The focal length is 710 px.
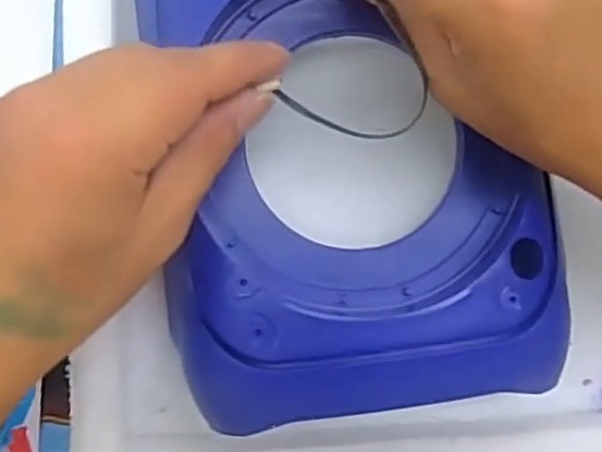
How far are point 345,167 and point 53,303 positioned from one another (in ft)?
0.468

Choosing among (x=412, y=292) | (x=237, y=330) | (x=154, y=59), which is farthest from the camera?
(x=412, y=292)

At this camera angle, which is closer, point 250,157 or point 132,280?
point 132,280

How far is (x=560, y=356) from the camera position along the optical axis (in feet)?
0.990

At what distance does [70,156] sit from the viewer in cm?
20.7

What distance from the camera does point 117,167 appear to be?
8.35 inches

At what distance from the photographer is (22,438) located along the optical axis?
333 millimetres

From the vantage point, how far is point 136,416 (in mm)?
320

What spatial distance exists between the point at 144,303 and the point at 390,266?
11.2 cm

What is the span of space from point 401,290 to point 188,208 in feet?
0.340

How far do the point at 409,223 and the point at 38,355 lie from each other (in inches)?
6.32

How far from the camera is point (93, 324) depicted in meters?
0.238

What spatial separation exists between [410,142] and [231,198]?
8.5 cm

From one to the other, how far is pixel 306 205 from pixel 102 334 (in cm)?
10.2

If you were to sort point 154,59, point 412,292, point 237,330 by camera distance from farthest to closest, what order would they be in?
point 412,292, point 237,330, point 154,59

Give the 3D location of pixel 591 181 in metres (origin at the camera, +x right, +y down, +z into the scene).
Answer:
(0.106, -0.016, 0.258)

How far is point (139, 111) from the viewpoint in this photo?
0.214 m

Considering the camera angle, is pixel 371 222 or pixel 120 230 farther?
pixel 371 222

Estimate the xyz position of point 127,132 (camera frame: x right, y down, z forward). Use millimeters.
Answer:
(-52, -28, 213)

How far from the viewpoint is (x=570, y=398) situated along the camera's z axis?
33.5cm

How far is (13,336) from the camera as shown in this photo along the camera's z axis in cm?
22.7

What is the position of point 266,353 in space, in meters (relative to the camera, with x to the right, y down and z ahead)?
(-0.013, 0.049, 0.276)

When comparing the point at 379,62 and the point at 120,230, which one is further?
the point at 379,62
